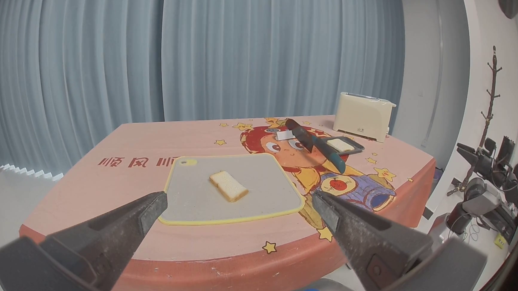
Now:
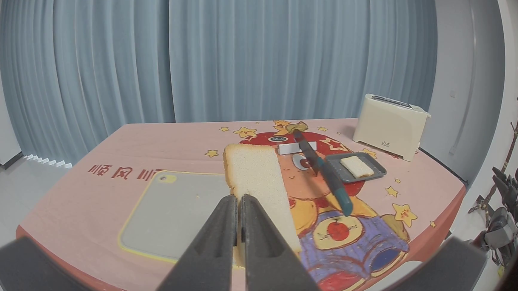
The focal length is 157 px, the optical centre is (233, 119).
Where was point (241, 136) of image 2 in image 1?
[241, 129]
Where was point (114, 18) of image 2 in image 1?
[105, 21]
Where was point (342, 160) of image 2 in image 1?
[328, 141]
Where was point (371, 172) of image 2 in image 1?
[352, 148]
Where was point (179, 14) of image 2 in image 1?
[172, 22]
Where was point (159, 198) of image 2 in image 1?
[187, 177]
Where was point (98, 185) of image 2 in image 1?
[115, 175]
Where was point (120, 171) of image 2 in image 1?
[135, 161]
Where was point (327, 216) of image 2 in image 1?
[327, 176]
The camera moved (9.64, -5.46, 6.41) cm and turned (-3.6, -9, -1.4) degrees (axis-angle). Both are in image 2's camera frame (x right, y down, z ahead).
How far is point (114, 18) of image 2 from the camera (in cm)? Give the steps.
Match in image 1: (105, 21)
Lens distortion: too large to triangulate
Estimated depth: about 83.7 cm
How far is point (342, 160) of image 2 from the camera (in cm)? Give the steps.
Match in image 1: (328, 141)
Lens distortion: too large to triangulate
Estimated depth: about 35.5 cm
